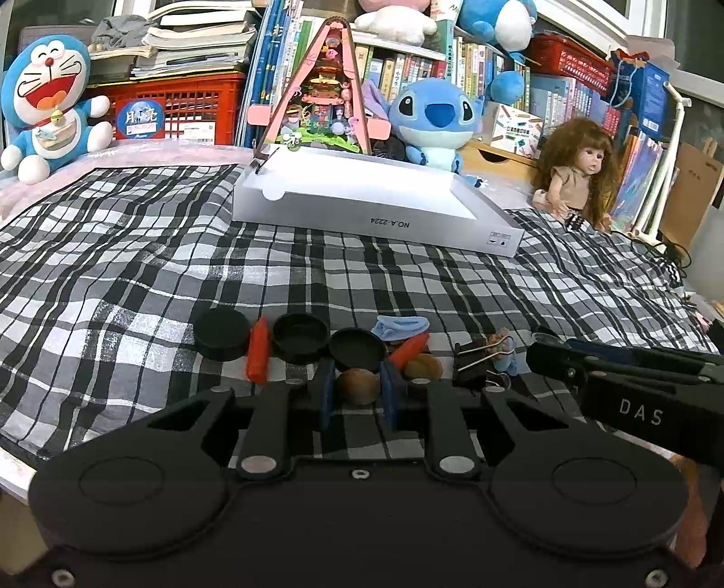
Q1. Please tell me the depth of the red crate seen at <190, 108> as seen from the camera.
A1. 47.2 cm

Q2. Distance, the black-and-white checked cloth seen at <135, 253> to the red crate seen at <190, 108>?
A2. 40.5 cm

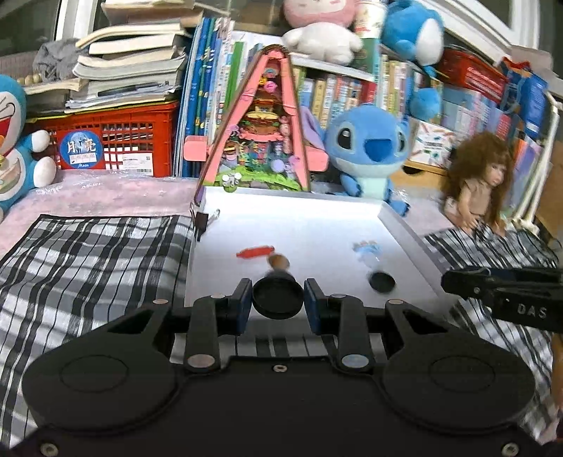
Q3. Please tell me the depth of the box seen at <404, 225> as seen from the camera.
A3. 37.1 cm

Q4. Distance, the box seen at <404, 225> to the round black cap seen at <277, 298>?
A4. 29.4 cm

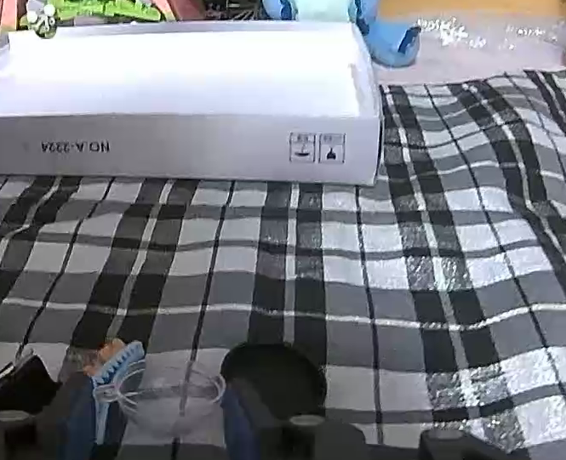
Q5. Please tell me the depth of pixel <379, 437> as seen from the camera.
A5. 18.1 cm

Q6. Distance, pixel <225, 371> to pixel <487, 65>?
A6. 39.6 cm

